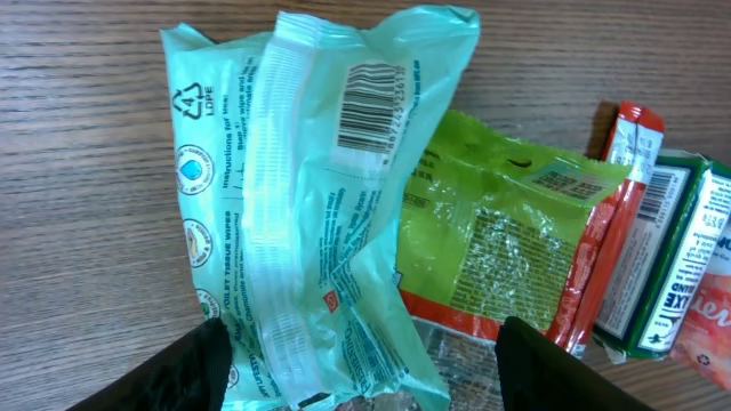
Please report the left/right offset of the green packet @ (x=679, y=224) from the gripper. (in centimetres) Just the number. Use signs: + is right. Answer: 14.4
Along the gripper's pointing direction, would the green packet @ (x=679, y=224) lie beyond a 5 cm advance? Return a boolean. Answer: true
